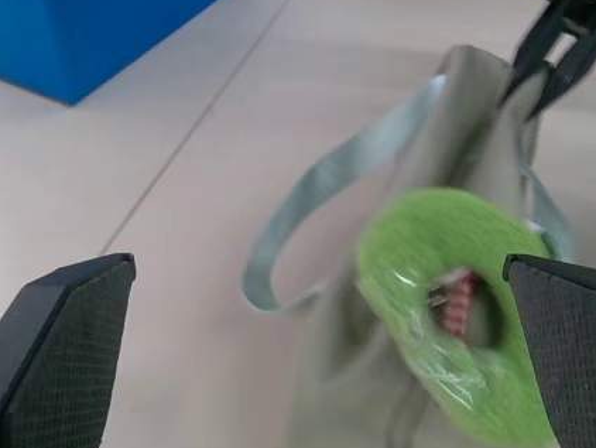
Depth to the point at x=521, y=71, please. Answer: About 0.287 metres.
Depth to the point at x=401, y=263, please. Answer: About 0.172 metres.
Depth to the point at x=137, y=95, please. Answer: About 0.489 metres.
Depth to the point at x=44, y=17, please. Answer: About 0.412 metres.
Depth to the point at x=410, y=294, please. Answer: About 0.170 metres.
